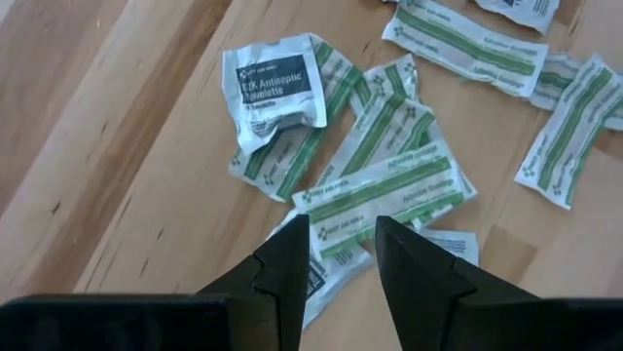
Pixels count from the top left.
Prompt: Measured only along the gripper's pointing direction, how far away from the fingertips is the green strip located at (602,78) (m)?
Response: About 0.099 metres

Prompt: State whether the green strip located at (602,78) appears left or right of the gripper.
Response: Right

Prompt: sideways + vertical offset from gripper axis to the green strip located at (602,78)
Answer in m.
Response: Right: 0.161 metres, up: 0.048 metres

